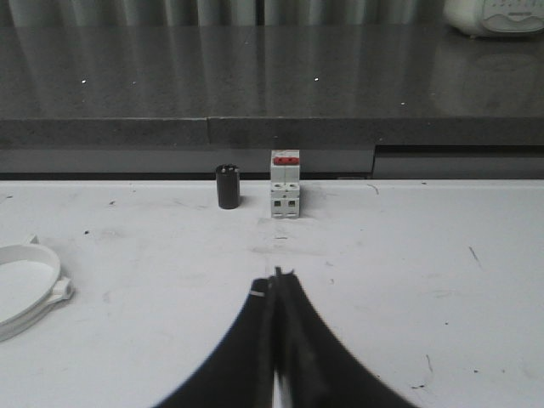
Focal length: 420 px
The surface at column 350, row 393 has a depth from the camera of 63 millimeters.
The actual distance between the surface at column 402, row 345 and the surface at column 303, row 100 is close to 363 millimeters.
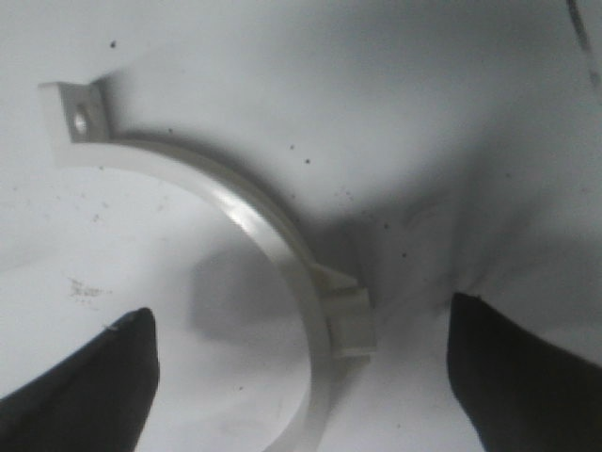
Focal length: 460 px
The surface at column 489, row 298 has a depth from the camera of 138 millimeters.
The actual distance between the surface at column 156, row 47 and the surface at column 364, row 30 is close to 59 millimeters.
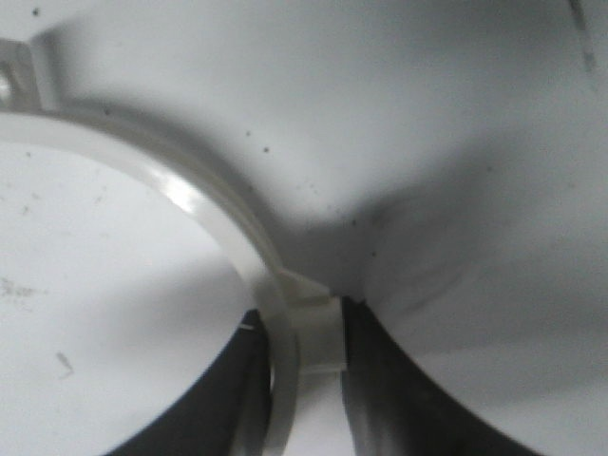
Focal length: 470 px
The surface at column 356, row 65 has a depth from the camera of 116 millimeters.
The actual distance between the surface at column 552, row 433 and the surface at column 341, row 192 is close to 94 millimeters.
